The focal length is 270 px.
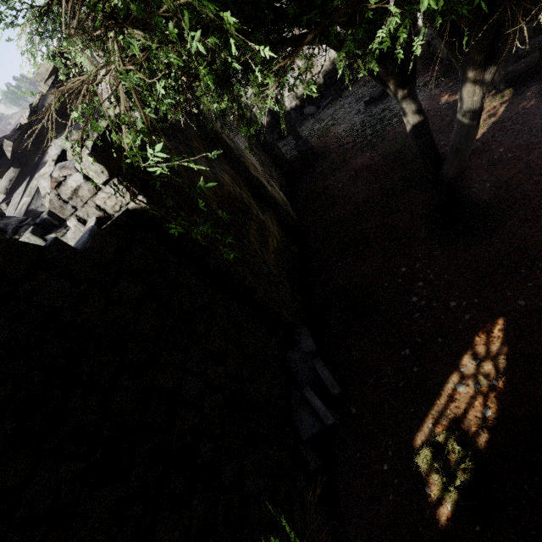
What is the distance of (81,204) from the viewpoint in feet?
13.0

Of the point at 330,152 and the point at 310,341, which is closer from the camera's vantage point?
the point at 310,341

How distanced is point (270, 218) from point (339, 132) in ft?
27.5

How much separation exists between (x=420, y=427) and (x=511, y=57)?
10638 millimetres

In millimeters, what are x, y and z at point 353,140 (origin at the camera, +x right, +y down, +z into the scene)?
(3894, -6171, 12781)

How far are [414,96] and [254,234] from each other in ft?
15.0

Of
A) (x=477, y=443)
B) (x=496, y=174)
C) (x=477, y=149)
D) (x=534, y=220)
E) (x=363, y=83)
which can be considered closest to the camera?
(x=477, y=443)

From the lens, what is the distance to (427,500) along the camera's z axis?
445cm

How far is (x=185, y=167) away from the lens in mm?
5855

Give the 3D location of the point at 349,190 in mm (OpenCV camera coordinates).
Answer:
(3101, -3201, 10727)

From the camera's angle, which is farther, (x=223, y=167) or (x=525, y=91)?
(x=525, y=91)

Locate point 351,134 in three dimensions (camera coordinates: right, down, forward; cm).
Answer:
(395, -674, 1336)

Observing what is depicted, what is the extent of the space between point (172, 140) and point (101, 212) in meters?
2.65

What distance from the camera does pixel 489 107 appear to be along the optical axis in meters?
8.69

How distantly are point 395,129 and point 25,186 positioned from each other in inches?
552

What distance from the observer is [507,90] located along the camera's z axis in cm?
866

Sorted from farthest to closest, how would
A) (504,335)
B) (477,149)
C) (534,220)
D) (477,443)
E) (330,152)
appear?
(330,152) → (477,149) → (534,220) → (504,335) → (477,443)

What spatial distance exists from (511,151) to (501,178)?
1026 millimetres

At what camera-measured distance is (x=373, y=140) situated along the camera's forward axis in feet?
38.7

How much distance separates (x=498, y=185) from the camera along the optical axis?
22.9ft

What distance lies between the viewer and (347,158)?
40.0ft

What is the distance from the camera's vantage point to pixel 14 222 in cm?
513

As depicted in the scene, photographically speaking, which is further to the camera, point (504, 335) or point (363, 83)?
point (363, 83)
